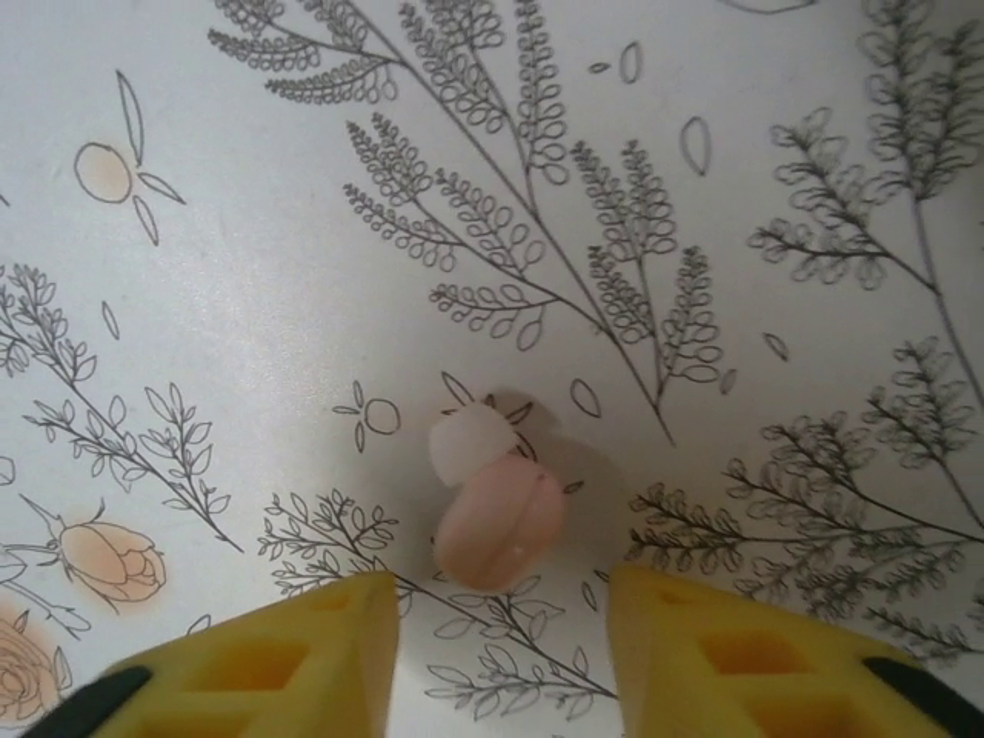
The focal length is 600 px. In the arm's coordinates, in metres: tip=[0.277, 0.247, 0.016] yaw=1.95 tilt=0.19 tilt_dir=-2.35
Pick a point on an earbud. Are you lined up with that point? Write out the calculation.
Earbud: pixel (495, 520)
Going straight down, the gripper lands at: (504, 597)
Offset right in the picture ≈ -0.001 m
Offset up in the picture ≈ 0.014 m
Picture right, in the arm's axes = (cos(yaw), sin(yaw)) = (cos(1.95), sin(1.95)) = (-0.370, 0.929)
Picture up, in the arm's axes = (-sin(yaw), cos(yaw)) = (-0.929, -0.370)
Move = offset right × picture right + offset up × picture up = -0.001 × (-0.370, 0.929) + 0.014 × (-0.929, -0.370) = (-0.013, -0.006) m
New position = tip + move = (0.277, 0.247) + (-0.013, -0.006) = (0.264, 0.241) m
Length of the move = √((-0.013)² + (-0.006)²) = 0.014 m
Lined up (within 0.02 m)? 0.014 < 0.02, so yes
